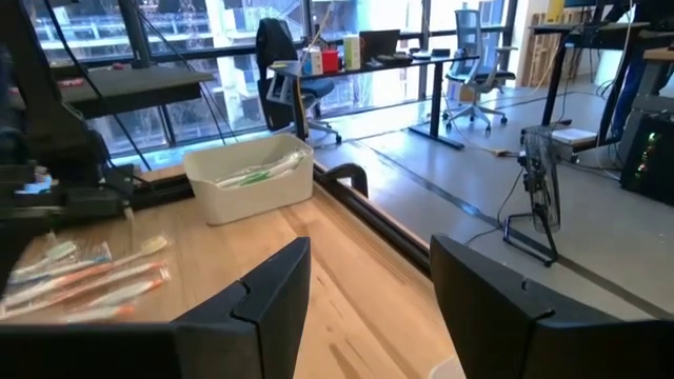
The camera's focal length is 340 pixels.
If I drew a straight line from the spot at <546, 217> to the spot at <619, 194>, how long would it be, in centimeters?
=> 114.9 cm.
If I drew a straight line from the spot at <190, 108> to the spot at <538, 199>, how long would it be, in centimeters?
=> 322.5 cm.
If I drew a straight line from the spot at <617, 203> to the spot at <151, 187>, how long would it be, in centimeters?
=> 260.6 cm.
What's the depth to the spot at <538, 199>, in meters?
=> 1.644 m.
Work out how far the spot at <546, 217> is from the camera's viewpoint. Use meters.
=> 1.564 m.
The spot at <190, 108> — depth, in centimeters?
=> 345.5 cm.
